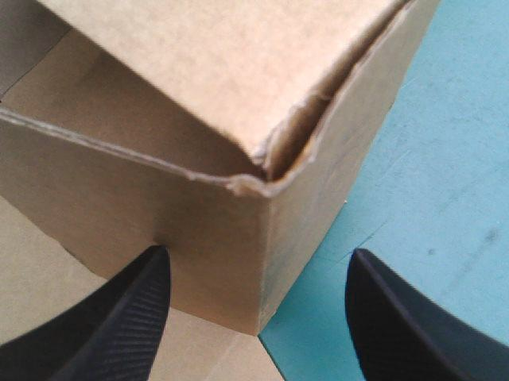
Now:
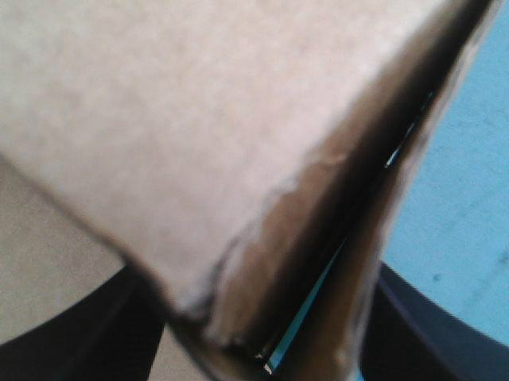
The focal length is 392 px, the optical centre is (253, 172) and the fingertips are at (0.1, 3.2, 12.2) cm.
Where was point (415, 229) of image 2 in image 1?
[413, 210]
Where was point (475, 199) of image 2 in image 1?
[465, 185]
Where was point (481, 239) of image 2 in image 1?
[470, 219]
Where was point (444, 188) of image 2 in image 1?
[438, 175]
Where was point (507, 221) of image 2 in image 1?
[492, 203]
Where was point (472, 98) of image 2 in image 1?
[463, 97]
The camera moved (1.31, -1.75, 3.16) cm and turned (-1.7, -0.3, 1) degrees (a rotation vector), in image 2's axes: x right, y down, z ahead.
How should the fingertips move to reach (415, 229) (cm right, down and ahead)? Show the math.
Match in image 1: (413, 210)
Lens distortion: small
With the camera's turn undone = (413, 210) rotated by (1.7, 0.3, -1) degrees = (416, 196)
Disparity in y = 196 - 229 = -33 px
Pixels from centre = 196 - 172 = 24 px
Depth = (focal length * move down - pixels from centre * move ahead) / disparity = (392 * (-1.75) - 24 * 3.16) / (-33) = (-686 - 75.84) / (-33) = -761.84 / (-33) = 23.1 cm
Right of the camera = (x - centre x) * depth / focal length = (415 - 253) * 23.1 / 392 = 9.5 cm
Down from the camera = (y - centre y) * depth / focal length = (229 - 172) * 23.1 / 392 = 3.4 cm
From the fingertips = (right, down, depth) - fingertips = (9.5, 3.4, 23.1) - (0.1, 3.2, 12.2) = (9.4, 0.2, 10.9) cm
Between the fingers? no
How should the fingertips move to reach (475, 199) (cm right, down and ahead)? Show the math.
Match in image 1: (465, 185)
Lens distortion: small
With the camera's turn undone = (465, 185) rotated by (1.7, 0.3, -1) degrees = (468, 170)
Disparity in y = 170 - 199 = -29 px
Pixels from centre = 170 - 172 = -2 px
Depth = (focal length * move down - pixels from centre * move ahead) / disparity = (392 * (-1.75) - (-2) * 3.16) / (-29) = (-686 - (-6.32)) / (-29) = -679.68 / (-29) = 23.4 cm
Right of the camera ≈ 13.1 cm
Down from the camera ≈ 1.6 cm
From the fingertips = (right, down, depth) - fingertips = (13.1, 1.6, 23.4) - (0.1, 3.2, 12.2) = (13.0, -1.6, 11.2) cm
Between the fingers? no
